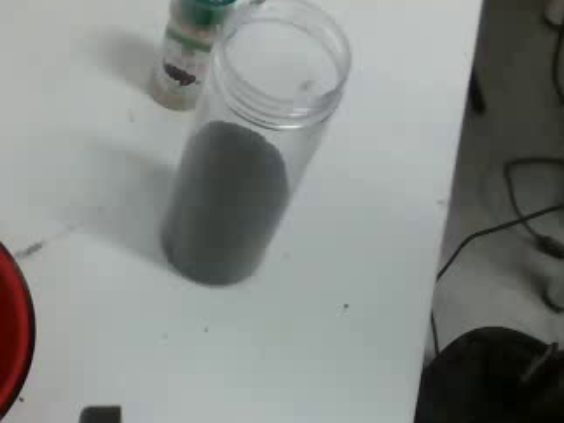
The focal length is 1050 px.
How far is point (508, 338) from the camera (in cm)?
114.9
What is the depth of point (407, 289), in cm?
63.8
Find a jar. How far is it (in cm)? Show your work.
Pixel: (273, 91)
Opposite edges: (194, 124), (310, 159)
Size in the image = √((310 - 194)² + (159 - 124)²) = 121 px
Real size ≈ 5.8 cm
Distance from the camera = focal length × real size / size in the image = 1050 × 5.8 / 121 = 50.3 cm
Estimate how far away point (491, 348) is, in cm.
114.7
